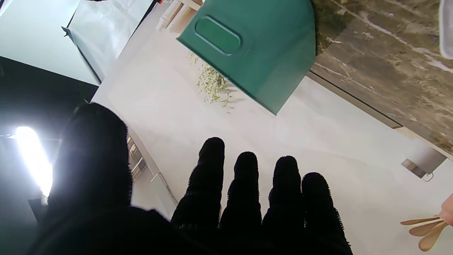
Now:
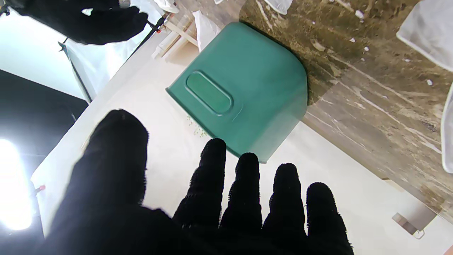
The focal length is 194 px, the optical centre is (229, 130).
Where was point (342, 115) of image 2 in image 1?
[351, 54]
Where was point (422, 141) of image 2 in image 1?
[429, 60]
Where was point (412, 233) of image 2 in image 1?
[420, 177]
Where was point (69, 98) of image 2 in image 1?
[81, 84]
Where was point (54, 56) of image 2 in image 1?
[59, 41]
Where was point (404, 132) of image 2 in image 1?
[411, 56]
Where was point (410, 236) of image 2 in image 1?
[419, 179]
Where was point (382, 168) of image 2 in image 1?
[391, 112]
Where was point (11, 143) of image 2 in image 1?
[31, 129]
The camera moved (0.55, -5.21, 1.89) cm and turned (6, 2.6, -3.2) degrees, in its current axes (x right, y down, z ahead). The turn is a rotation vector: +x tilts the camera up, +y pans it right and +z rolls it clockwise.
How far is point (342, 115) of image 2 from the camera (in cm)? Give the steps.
In image 1: (351, 54)
Lens distortion: small
Without the rotation = (351, 54) rotated by (-6, -2.6, 3.2) degrees = (339, 84)
Disparity in y = 84 − 115 = -31 px
Pixels from centre = 84 − 130 = -46 px
Depth = (focal length × move down − pixels from centre × move ahead) ÷ disparity = (194 × (-5.21) − (-46) × 1.89) ÷ (-31) = (-1010.74 − (-86.94)) ÷ (-31) = -923.8 ÷ (-31) = 29.8 cm
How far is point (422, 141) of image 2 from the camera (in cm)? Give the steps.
In image 1: (429, 60)
Lens distortion: too large to triangulate
Depth ≈ 19.8 cm
